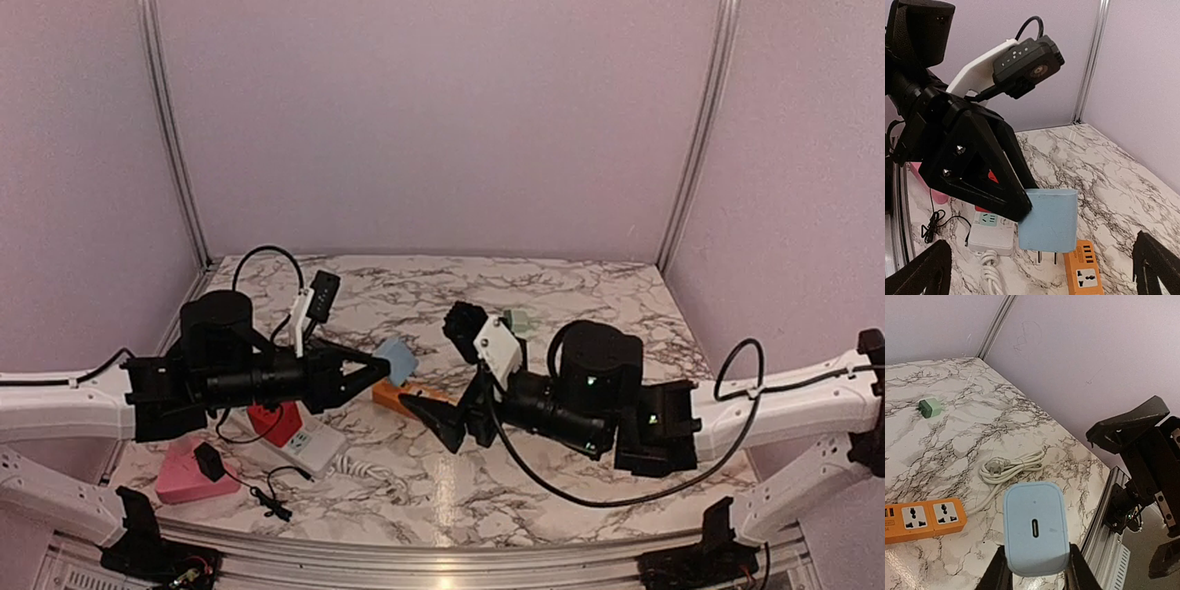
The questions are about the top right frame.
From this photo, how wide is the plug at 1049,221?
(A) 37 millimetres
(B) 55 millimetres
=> A
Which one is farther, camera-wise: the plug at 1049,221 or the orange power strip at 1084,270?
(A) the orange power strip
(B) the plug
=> A
